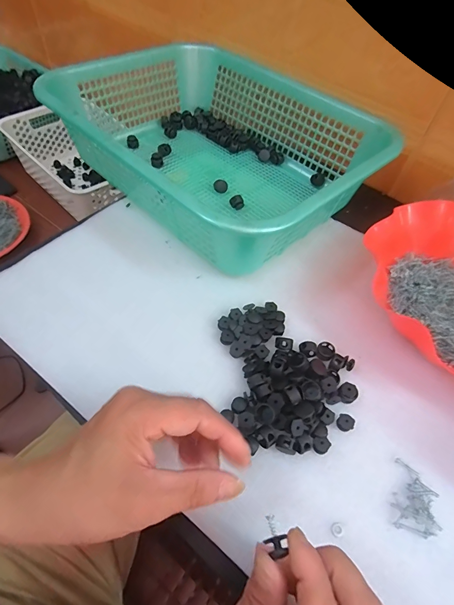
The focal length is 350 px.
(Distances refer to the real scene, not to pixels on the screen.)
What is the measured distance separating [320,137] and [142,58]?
11.27 inches

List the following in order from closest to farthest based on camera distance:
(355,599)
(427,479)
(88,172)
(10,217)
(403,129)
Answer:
(355,599), (427,479), (403,129), (10,217), (88,172)

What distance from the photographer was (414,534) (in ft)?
0.85

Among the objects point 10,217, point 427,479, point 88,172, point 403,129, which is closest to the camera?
point 427,479

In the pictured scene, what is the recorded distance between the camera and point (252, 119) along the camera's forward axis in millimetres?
550

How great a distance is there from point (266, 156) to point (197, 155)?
103 millimetres

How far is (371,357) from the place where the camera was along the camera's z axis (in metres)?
0.35

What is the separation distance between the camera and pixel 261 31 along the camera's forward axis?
52.8 centimetres

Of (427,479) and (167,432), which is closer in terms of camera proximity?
(167,432)

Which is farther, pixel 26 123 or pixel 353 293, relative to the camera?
pixel 26 123

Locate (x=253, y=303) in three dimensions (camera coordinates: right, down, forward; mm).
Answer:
(27, 1, 365)

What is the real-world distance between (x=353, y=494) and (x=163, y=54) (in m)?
0.62

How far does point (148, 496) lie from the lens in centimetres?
19.5

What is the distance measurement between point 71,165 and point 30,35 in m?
0.51

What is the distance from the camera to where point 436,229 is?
16.20 inches

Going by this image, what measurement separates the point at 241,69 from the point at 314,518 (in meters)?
0.59

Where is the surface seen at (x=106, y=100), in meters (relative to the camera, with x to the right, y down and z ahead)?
(-0.173, -0.291, 0.501)

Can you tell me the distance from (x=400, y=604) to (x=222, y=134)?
0.57m

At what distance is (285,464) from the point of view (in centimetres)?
28.6

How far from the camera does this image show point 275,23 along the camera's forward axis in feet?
1.68

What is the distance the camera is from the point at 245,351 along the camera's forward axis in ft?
1.09

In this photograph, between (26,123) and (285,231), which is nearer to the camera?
(285,231)

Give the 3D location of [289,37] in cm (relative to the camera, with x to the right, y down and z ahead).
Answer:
(9.1, -38.7, 50.9)
